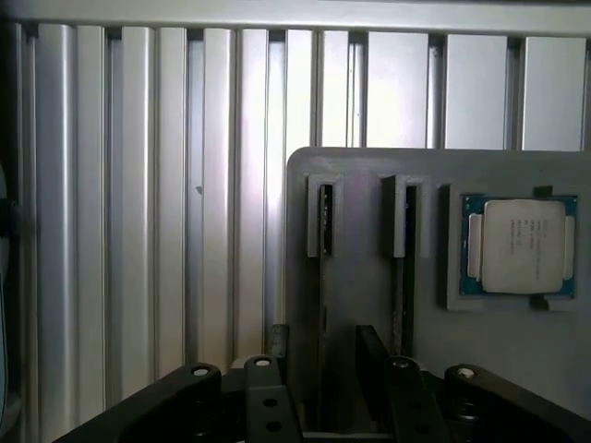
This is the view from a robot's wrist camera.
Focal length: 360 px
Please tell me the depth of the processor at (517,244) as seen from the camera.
Somewhere near 0.161 meters.
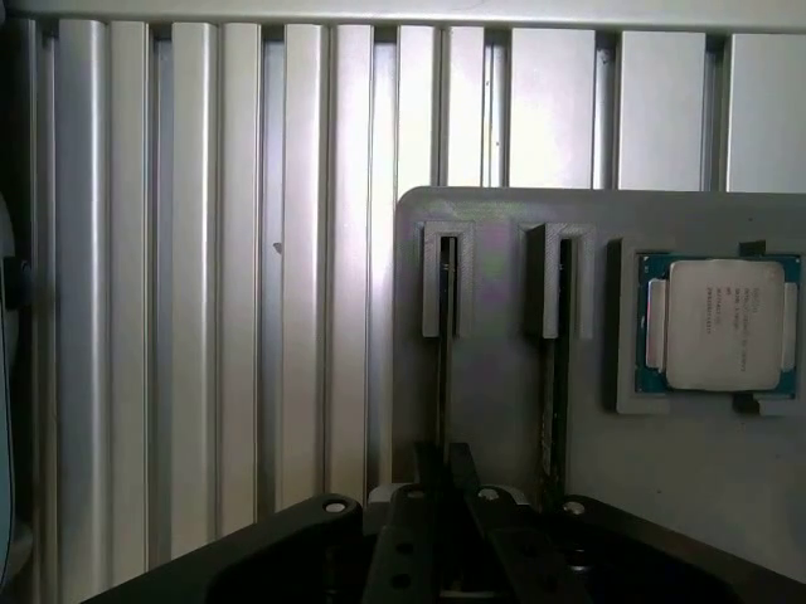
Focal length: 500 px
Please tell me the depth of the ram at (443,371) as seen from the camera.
Somewhere near 0.166 meters.
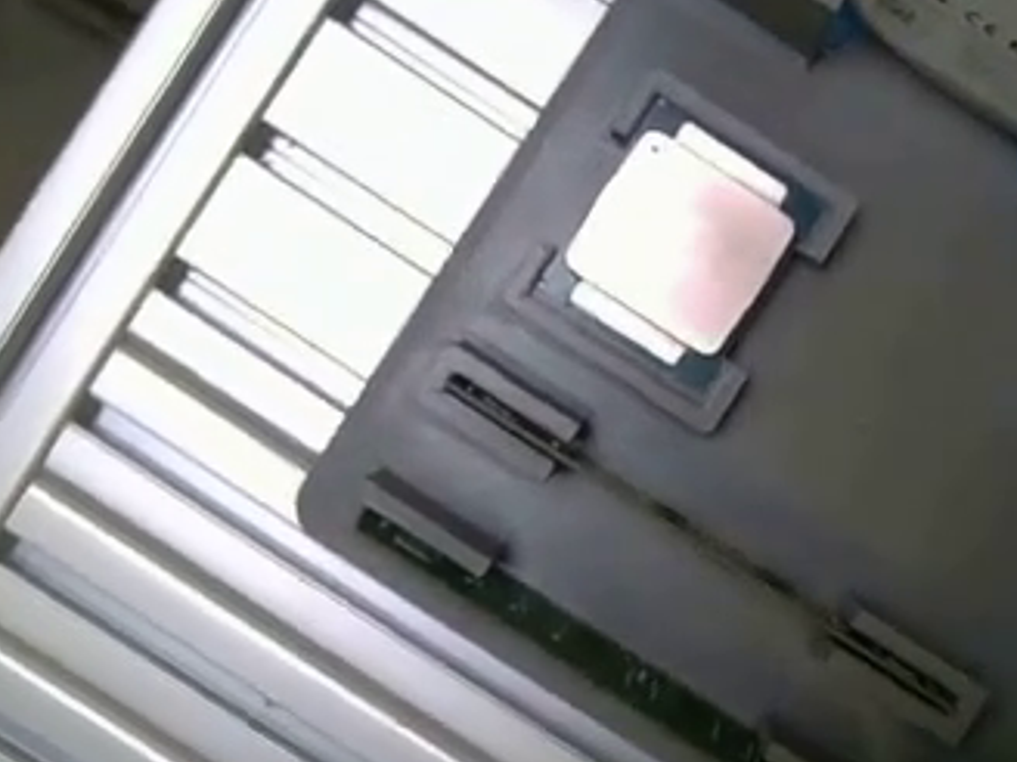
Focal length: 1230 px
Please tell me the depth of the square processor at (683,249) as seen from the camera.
Somewhere near 0.277 meters.
